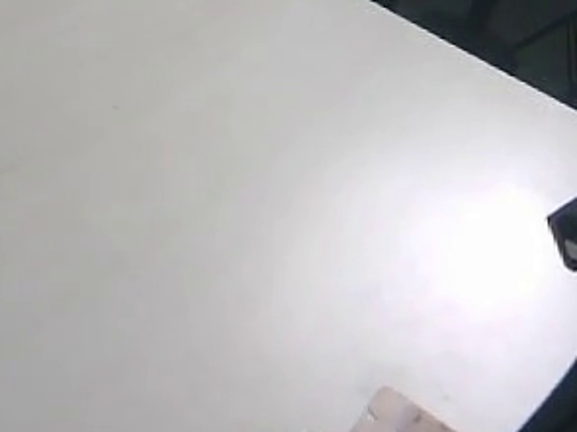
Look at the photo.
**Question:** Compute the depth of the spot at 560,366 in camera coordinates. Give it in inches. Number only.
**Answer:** 23.0

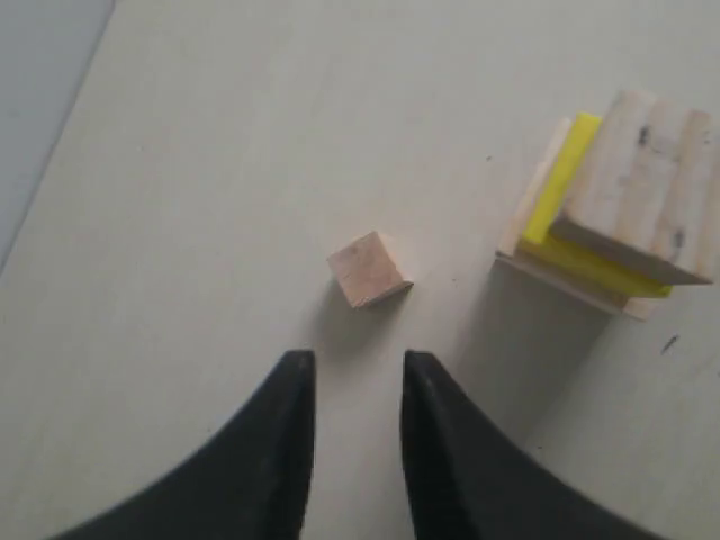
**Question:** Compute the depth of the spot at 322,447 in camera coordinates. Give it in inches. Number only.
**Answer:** 15.3

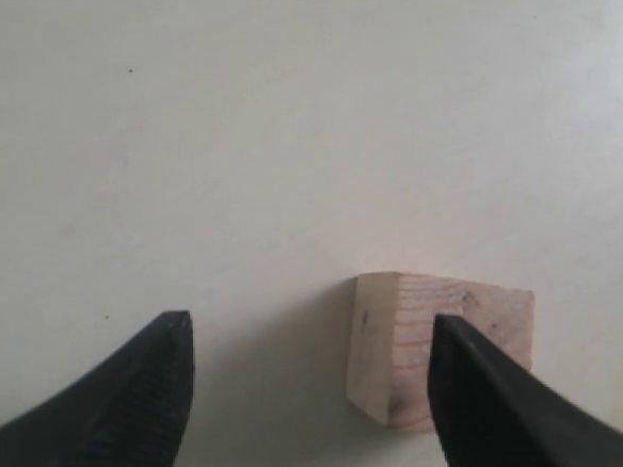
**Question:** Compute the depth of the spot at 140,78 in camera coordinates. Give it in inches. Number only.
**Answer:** 6.5

